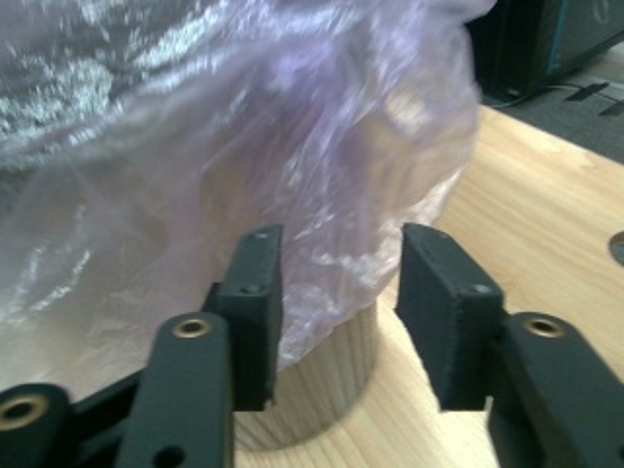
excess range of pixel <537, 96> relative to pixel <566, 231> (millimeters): 1224
